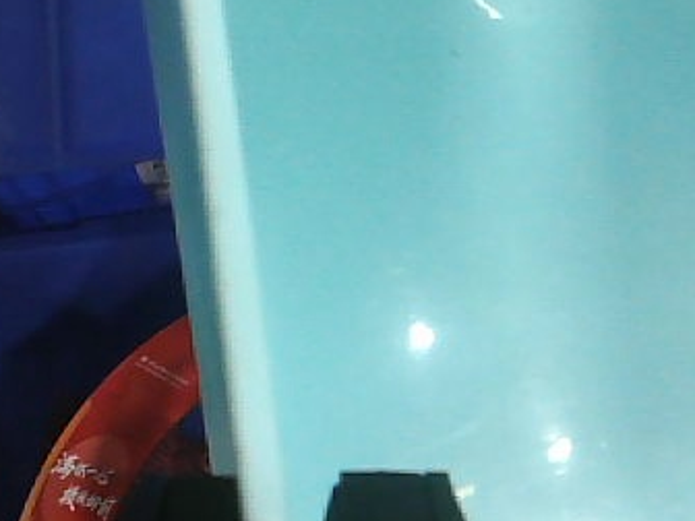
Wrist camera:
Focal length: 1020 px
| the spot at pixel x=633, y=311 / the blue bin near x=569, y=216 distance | 0.9 in |
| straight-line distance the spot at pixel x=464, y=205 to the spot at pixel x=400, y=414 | 1.8 in |
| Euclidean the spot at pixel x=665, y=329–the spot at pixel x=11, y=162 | 11.2 in |
